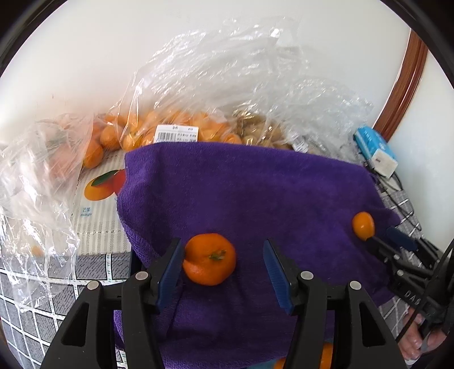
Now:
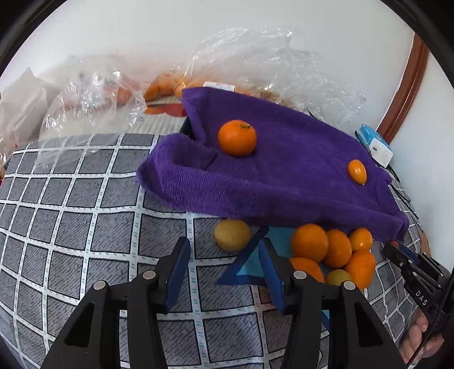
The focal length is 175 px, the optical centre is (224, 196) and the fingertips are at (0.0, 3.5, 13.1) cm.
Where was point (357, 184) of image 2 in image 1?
[362, 242]
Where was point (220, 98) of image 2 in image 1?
[179, 160]
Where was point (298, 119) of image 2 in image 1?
[292, 162]
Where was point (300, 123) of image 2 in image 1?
[295, 167]
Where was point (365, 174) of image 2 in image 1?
[371, 226]
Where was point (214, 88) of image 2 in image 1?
[169, 140]
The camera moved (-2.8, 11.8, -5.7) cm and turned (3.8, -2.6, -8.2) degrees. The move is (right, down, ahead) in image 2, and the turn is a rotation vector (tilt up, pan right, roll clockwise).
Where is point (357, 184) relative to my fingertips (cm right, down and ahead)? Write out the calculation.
Match in image 1: (362, 242)
Lens distortion: too large to triangulate
Estimated depth ≈ 22.0 cm
Right of the camera ≈ 21.2 cm
Down from the camera ≈ -2.0 cm
Offset = (right, down, depth) - fingertips = (21.2, -2.0, 22.0) - (0.0, 3.5, 13.1) = (21.2, -5.5, 8.9) cm
Between the fingers? no
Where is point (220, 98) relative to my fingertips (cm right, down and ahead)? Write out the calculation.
Match in image 1: (179, 160)
Lens distortion: too large to triangulate
Estimated depth ≈ 24.0 cm
Right of the camera ≈ -0.6 cm
Down from the camera ≈ -15.1 cm
Offset = (right, down, depth) - fingertips = (-0.6, -15.1, 24.0) - (0.0, 3.5, 13.1) = (-0.6, -18.6, 10.9) cm
Between the fingers? no
